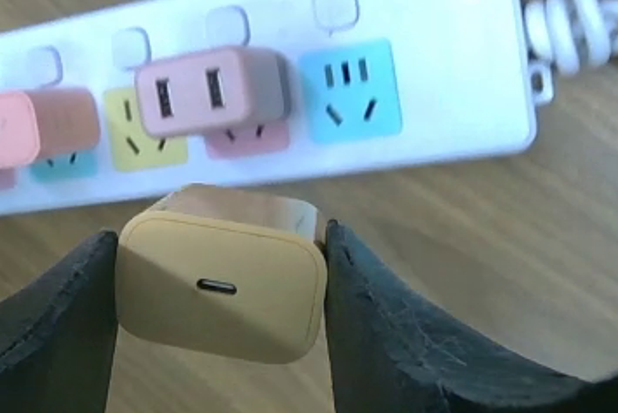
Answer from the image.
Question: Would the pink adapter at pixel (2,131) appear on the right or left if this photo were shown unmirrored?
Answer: left

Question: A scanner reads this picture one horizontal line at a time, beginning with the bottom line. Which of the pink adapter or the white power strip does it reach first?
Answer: the pink adapter

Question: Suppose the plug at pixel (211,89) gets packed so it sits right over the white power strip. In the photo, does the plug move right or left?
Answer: right

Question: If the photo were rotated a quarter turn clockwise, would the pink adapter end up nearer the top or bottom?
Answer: top

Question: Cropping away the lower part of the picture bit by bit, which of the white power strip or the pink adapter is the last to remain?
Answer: the white power strip

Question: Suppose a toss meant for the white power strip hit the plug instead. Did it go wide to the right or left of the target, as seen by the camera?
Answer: left

